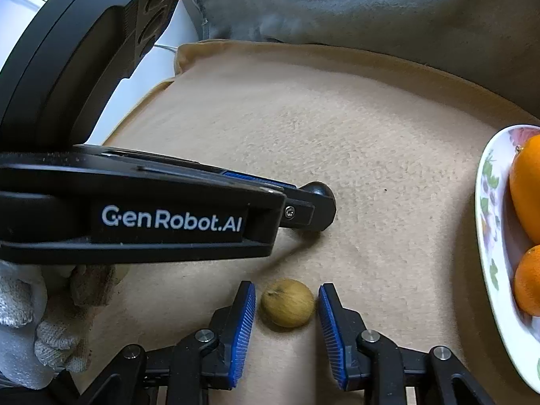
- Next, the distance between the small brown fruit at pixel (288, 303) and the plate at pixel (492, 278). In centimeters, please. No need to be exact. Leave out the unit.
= 10
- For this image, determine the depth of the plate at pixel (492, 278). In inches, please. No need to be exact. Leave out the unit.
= 3
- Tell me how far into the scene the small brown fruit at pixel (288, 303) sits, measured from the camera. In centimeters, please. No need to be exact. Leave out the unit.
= 11
